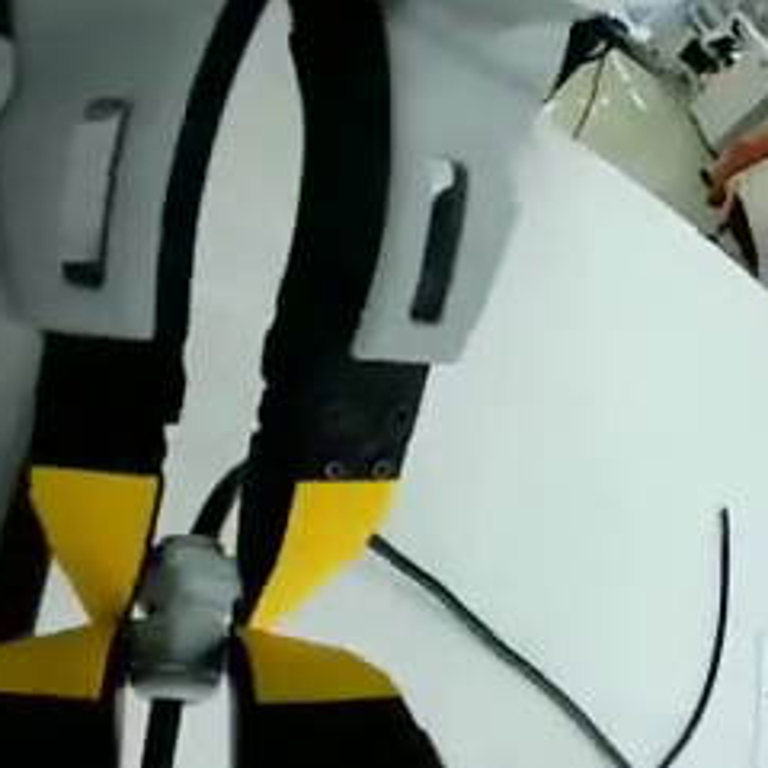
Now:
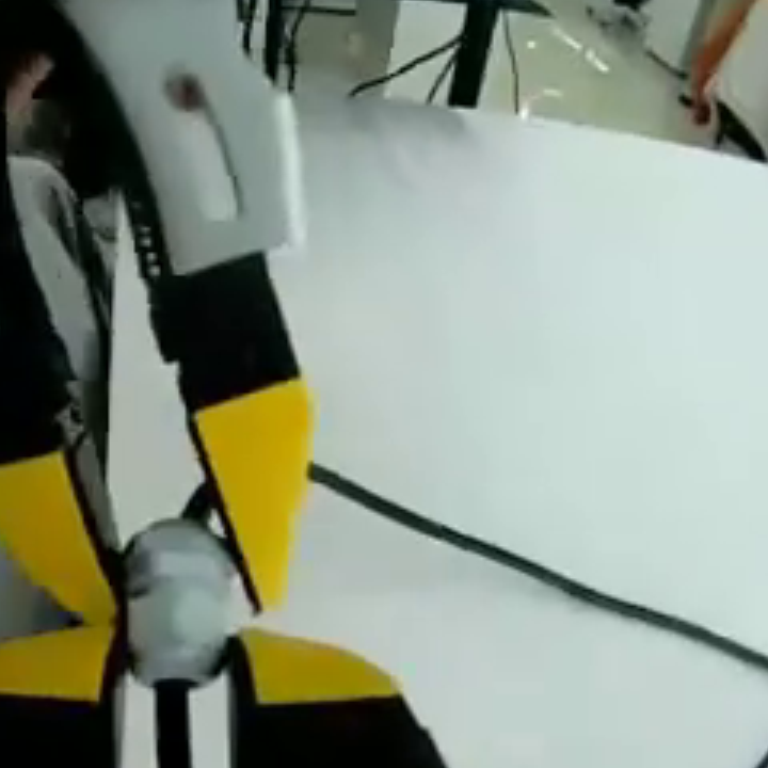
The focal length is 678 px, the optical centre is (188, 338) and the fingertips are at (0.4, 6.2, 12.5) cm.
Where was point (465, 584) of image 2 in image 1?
[375, 584]
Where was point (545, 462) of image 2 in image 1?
[488, 496]
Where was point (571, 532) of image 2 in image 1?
[489, 577]
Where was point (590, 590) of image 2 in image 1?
[484, 627]
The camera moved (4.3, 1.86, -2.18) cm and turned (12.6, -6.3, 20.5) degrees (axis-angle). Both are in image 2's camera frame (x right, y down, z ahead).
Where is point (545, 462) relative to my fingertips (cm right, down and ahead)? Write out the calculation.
In image 1: (488, 496)
Lens distortion: noticeable, but triangulation still works here
Without the rotation = (488, 496) rotated by (-12.6, 6.3, -20.5) degrees = (674, 528)
Disparity in x = 674 − 545 = 129 px
Pixels from centre = 674 − 188 = 486 px
Depth = (focal length × move right − pixels from centre × move ahead) ÷ disparity = (678 × 4.3 − 486 × (-2.18)) ÷ 129 = (2915.4 − (-1059.48)) ÷ 129 = 3974.88 ÷ 129 = 30.8 cm
Right of the camera ≈ 18.2 cm
Down from the camera ≈ 6.4 cm
From the fingertips = (right, down, depth) − fingertips = (18.2, 6.4, 30.8) − (0.4, 6.2, 12.5) = (17.8, 0.2, 18.3) cm
Between the fingers? no
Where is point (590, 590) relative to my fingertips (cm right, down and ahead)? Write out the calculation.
In image 1: (484, 627)
Lens distortion: noticeable, but triangulation still works here
Without the rotation = (484, 627) rotated by (-12.6, 6.3, -20.5) degrees = (747, 682)
Disparity in x = 747 − 590 = 157 px
Pixels from centre = 747 − 188 = 559 px
Depth = (focal length × move right − pixels from centre × move ahead) ÷ disparity = (678 × 4.3 − 559 × (-2.18)) ÷ 157 = (2915.4 − (-1218.62)) ÷ 157 = 4134.02 ÷ 157 = 26.3 cm
Right of the camera ≈ 19.0 cm
Down from the camera ≈ 12.0 cm
From the fingertips = (right, down, depth) − fingertips = (19.0, 12.0, 26.3) − (0.4, 6.2, 12.5) = (18.6, 5.8, 13.8) cm
Between the fingers? no
